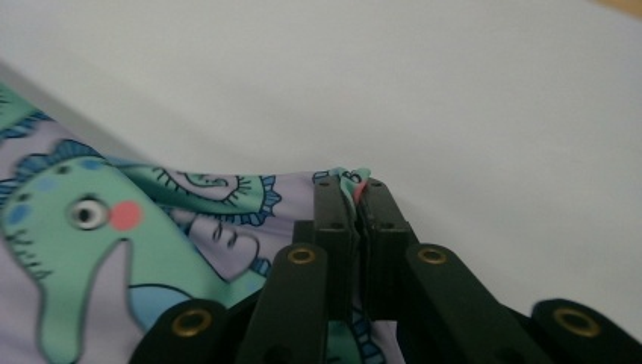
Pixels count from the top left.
Prompt: Tell me if the spot at pixel 81,87 is farther away than the spot at pixel 324,35.
A) No
B) Yes
Response: A

Prompt: What distance separates the spot at pixel 81,87 from the spot at pixel 265,252?
A) 7.2 in
B) 12.5 in
C) 4.2 in
D) 21.5 in
Response: C

Prompt: When you look at this picture and think about how far things are from the camera, which would you say is nearer, the spot at pixel 134,79 or the spot at pixel 265,252?
A) the spot at pixel 134,79
B) the spot at pixel 265,252
Response: B

Prompt: Can you measure the spot at pixel 150,73 to the spot at pixel 134,79, in inches?
Response: 0.3 in

Prompt: How much farther than the spot at pixel 280,172 is the spot at pixel 523,85 from the camera?
A) 0.8 in
B) 1.3 in
Response: B

